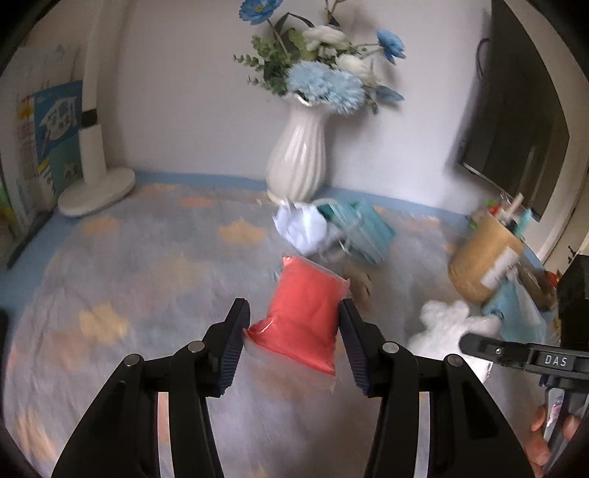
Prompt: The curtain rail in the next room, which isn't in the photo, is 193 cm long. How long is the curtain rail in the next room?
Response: 193 cm

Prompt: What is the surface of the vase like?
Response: It has a ribbed surface with raised ridges.

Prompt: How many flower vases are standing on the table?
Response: Just one

Prompt: Give me the range from the camera to the red pouch at [306, 316]. In m, please. Number only.
Response: 0.118

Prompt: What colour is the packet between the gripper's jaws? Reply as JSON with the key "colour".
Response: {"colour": "red"}

Prompt: whether the desk at [122, 279] is farther from the viewer than the spot at [482, 265]
(Y/N)
Response: N

